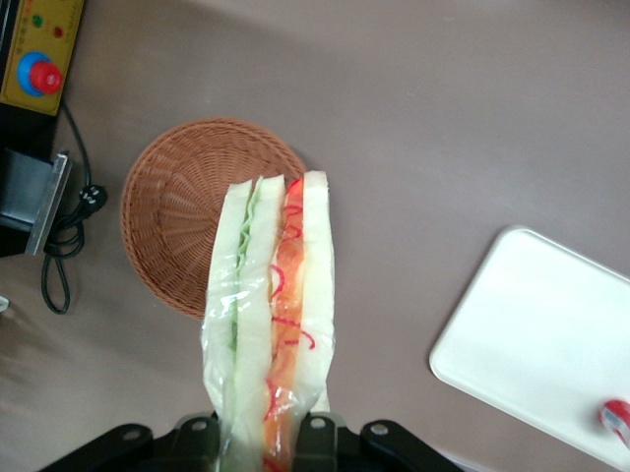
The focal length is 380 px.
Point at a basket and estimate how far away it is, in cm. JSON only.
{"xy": [182, 211], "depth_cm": 57.8}
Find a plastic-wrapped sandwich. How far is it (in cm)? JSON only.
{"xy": [268, 324], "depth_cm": 14.0}
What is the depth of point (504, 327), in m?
0.578
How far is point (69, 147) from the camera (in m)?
0.592
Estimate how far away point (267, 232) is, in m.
0.164
